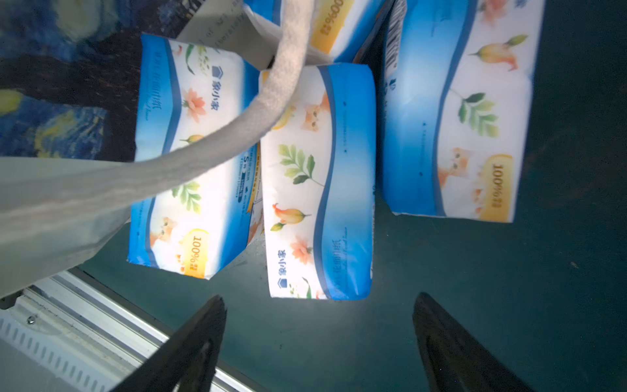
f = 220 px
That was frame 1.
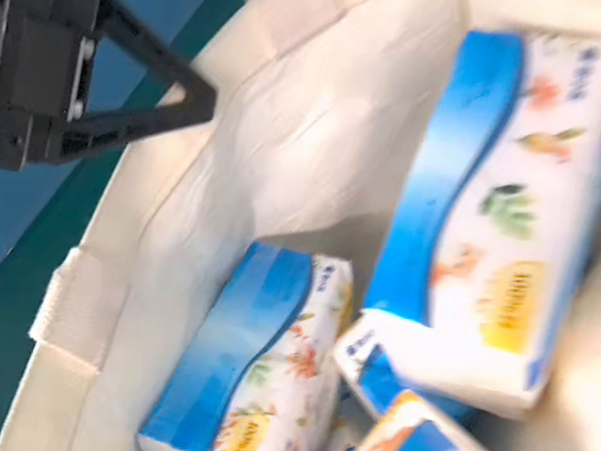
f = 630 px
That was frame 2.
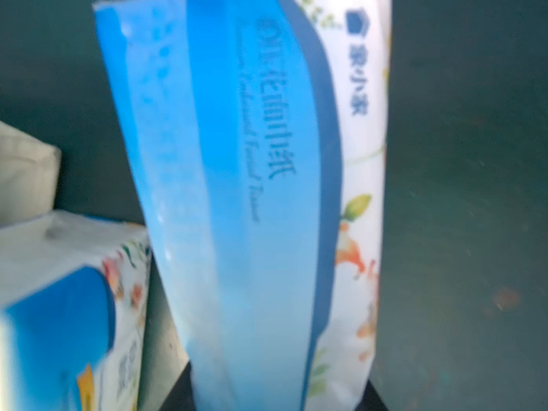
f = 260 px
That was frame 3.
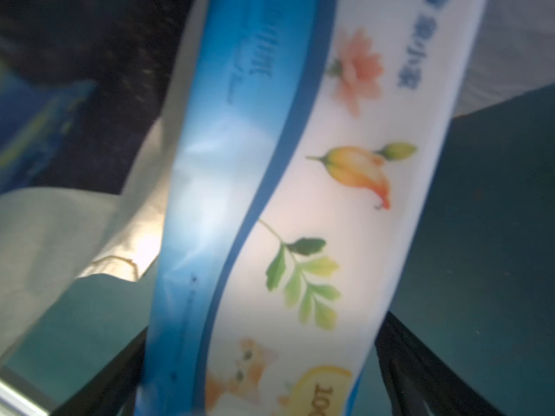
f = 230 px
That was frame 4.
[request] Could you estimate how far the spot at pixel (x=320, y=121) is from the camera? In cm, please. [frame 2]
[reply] 33.3 cm
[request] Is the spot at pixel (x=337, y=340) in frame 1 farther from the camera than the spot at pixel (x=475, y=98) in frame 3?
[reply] yes
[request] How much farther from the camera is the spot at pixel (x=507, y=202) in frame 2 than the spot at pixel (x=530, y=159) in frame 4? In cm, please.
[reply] 11.3 cm
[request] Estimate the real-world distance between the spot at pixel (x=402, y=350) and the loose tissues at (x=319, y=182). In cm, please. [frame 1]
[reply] 21.0 cm
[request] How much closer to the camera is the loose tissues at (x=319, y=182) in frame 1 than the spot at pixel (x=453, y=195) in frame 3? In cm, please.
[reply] 2.5 cm
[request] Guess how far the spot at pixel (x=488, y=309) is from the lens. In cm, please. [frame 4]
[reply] 16.4 cm
